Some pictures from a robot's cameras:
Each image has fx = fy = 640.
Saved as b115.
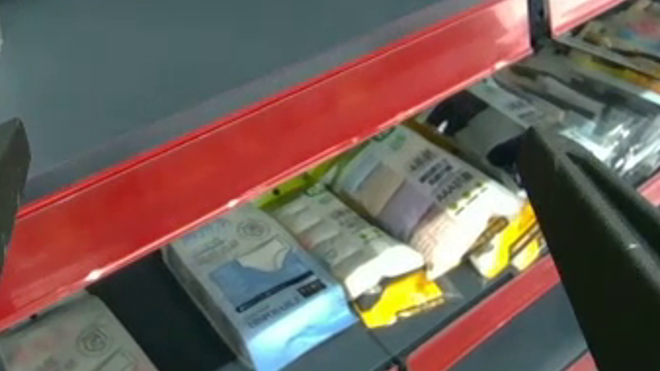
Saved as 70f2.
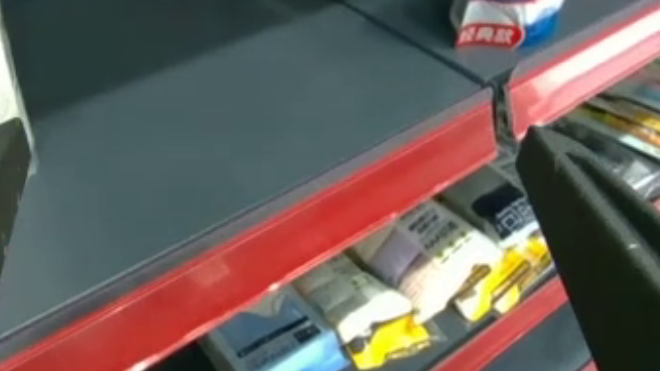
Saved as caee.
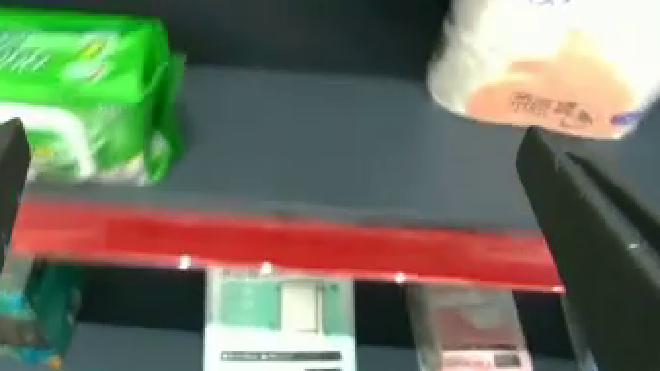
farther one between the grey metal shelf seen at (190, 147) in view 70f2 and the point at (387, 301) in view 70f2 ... The point at (387, 301) in view 70f2
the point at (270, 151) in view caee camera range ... 18.1 in
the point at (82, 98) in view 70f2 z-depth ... 15.7 in
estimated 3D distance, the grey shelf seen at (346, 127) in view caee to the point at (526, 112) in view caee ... 4.9 in
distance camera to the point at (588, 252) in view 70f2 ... 4.5 in
